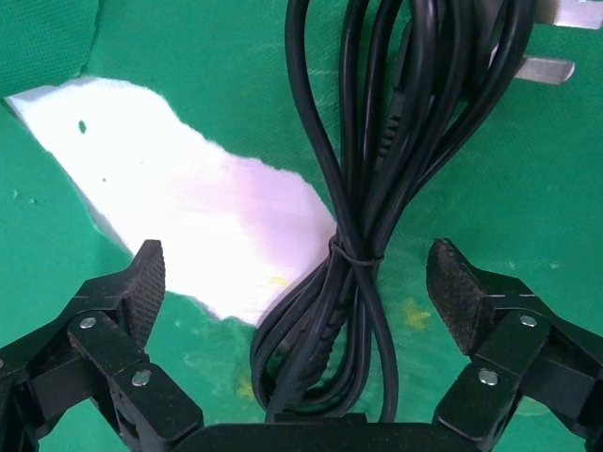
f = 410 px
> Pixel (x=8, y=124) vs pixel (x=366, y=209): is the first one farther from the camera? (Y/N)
Y.
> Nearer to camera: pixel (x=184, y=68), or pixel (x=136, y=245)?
pixel (x=184, y=68)
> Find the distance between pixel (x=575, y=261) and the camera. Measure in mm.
171
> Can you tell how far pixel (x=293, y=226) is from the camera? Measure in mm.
178
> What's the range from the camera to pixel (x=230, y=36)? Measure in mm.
153
